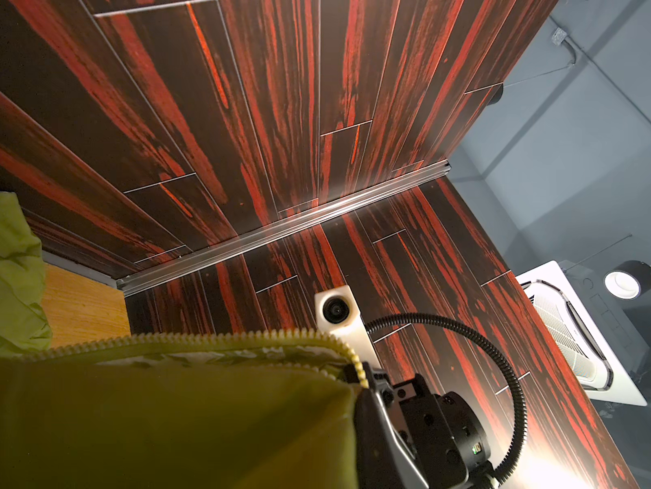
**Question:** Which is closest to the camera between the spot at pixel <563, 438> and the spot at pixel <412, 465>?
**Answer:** the spot at pixel <412, 465>

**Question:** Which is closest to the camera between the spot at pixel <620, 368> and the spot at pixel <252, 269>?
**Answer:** the spot at pixel <252, 269>

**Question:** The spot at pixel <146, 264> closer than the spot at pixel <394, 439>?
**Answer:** no

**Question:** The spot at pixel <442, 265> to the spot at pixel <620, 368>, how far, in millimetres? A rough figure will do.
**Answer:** 1741 millimeters

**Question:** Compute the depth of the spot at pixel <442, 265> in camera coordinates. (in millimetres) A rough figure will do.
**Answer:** 740 millimeters

